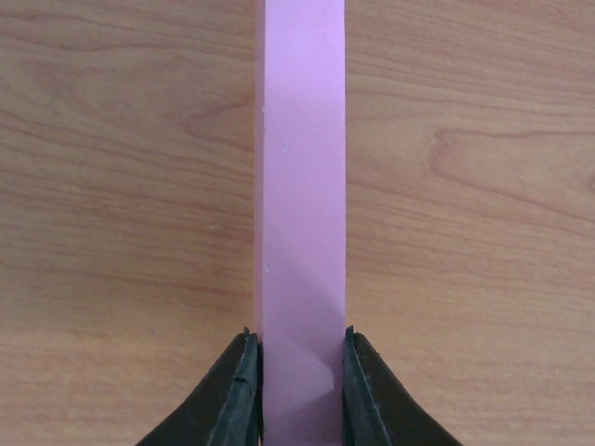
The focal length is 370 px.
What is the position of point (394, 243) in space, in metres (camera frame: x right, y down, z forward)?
(0.042, 0.008, 0.153)

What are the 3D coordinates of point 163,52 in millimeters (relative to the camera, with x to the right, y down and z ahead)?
(-51, -67, 141)

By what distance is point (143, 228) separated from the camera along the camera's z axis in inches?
5.17

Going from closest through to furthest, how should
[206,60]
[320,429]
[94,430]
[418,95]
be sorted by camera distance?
[320,429], [94,430], [206,60], [418,95]

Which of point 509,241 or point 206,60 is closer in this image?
point 206,60

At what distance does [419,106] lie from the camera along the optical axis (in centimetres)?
16.5

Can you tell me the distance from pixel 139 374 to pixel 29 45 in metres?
0.125

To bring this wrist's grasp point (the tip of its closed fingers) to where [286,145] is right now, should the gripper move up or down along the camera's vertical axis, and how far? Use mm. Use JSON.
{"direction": "up", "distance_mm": 54}

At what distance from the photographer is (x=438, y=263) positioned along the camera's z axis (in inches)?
6.19

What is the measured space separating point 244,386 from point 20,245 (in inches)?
3.96

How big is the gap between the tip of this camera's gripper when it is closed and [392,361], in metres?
0.068

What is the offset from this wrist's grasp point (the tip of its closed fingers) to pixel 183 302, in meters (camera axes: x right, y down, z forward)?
(-0.041, -0.007, 0.036)

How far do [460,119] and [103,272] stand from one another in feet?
0.540

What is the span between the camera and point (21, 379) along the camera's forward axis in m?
0.117

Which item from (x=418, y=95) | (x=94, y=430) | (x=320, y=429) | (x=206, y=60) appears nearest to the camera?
(x=320, y=429)

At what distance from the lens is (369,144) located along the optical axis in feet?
0.513

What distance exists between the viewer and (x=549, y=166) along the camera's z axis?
0.178m

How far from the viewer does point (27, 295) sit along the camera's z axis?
120mm

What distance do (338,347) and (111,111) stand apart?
116 millimetres

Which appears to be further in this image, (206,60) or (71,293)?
(206,60)

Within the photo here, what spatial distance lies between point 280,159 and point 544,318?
15.5 centimetres

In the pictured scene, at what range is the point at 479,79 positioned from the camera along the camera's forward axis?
0.175 m

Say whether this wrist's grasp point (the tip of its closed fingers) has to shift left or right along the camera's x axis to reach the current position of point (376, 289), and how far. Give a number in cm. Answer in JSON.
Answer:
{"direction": "right", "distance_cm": 3.3}

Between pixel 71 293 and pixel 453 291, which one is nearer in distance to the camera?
pixel 71 293

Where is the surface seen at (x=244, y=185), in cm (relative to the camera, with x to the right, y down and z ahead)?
(-1.9, -1.5, 14.2)

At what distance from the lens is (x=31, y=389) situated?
117mm

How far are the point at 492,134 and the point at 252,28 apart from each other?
0.395ft
